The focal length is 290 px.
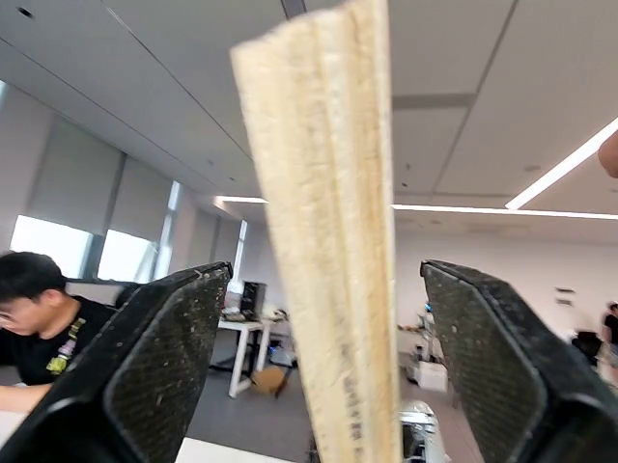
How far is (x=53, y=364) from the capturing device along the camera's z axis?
0.96m

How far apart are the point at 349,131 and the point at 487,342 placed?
68 millimetres

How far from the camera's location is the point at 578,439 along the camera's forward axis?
0.147ft

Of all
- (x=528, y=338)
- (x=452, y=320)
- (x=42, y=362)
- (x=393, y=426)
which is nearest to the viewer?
(x=528, y=338)

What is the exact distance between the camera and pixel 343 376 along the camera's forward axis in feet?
0.33

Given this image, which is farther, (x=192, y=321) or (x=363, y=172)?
(x=363, y=172)

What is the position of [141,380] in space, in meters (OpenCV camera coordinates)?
(-0.033, 0.024, 0.054)

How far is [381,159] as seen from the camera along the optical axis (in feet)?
0.32

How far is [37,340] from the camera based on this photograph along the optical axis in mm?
995

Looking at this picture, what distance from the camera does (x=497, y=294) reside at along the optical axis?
67 millimetres

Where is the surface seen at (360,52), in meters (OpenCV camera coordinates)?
(0.012, -0.058, 0.085)

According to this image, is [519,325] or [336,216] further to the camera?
[336,216]

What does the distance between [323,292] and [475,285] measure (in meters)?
0.04

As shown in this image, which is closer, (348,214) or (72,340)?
(348,214)

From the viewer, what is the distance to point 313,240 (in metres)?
0.10

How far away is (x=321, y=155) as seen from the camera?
0.09 m

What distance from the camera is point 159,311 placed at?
62 millimetres

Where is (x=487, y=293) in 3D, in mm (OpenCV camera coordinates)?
(38, 10, 66)

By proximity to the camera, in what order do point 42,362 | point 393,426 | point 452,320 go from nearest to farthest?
point 452,320 → point 393,426 → point 42,362

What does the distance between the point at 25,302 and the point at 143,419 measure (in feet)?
3.97

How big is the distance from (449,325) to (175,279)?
0.241ft

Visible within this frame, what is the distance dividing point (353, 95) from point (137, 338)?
84 millimetres

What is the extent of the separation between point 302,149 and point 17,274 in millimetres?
1187
